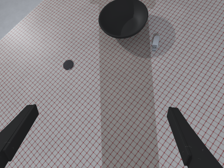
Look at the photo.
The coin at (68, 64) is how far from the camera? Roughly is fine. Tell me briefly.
Somewhere near 0.39 m.
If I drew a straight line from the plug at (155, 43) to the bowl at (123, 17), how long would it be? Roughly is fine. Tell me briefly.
The distance is about 0.11 m.
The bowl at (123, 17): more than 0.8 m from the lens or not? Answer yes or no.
no
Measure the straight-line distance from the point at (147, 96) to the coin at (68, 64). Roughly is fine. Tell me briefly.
Roughly 0.19 m in a straight line.
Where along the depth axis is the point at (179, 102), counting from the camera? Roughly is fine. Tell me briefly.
0.31 m from the camera.
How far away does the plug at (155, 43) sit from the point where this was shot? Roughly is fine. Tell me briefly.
Maybe 0.36 m.
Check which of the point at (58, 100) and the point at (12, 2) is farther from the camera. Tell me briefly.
I think the point at (12, 2).
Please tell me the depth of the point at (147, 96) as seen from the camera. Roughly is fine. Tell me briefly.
That's 0.33 m.
